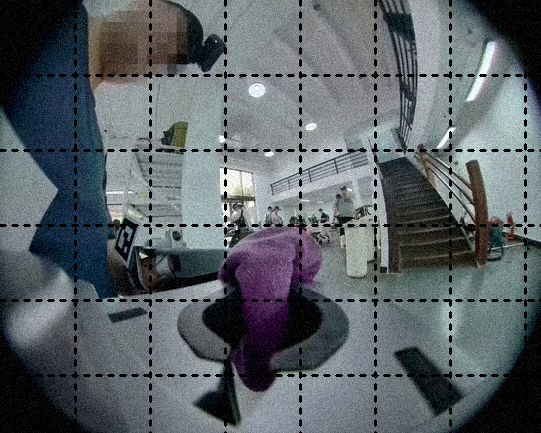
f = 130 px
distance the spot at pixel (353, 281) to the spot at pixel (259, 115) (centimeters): 612
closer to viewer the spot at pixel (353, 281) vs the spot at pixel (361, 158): spot at pixel (353, 281)
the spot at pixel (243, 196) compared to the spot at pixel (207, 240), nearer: spot at pixel (207, 240)
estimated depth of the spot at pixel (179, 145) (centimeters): 89
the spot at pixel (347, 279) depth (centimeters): 148
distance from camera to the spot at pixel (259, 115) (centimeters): 458
